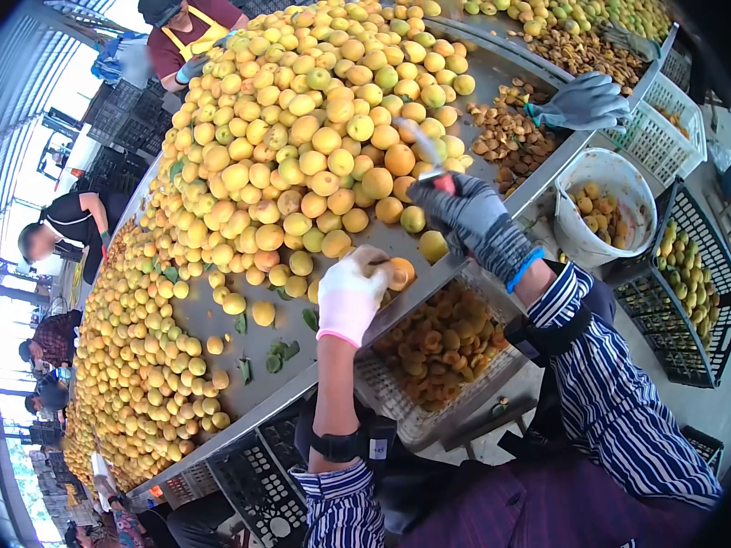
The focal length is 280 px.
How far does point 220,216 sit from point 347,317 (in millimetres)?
365

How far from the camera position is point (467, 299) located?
0.67m

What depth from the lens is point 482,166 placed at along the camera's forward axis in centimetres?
41.9

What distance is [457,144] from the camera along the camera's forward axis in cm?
41.5

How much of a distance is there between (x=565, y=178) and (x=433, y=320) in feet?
1.64

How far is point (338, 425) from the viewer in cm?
28.2

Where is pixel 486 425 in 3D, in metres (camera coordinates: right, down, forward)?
(0.346, 0.418, 0.651)

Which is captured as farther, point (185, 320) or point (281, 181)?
point (185, 320)

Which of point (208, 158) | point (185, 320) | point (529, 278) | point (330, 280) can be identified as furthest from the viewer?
point (185, 320)

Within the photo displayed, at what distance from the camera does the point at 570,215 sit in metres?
0.50

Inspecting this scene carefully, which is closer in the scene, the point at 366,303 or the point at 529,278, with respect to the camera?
the point at 529,278

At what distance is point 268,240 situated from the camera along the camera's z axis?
48.1cm

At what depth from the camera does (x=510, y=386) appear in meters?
0.68

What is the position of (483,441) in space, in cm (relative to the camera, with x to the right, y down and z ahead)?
(35.1, 48.0, 65.6)

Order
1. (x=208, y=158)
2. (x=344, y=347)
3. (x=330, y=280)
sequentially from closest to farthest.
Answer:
1. (x=344, y=347)
2. (x=330, y=280)
3. (x=208, y=158)

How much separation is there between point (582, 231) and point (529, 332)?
0.39 m

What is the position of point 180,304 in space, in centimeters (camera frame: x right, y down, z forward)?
(-49.9, 7.8, 63.6)

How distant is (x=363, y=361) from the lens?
0.66 m

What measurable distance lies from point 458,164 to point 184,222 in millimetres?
582

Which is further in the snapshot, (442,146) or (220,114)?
(220,114)

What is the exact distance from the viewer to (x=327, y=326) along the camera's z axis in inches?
11.86

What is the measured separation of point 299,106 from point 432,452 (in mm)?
925

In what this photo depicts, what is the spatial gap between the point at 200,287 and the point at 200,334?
122 mm
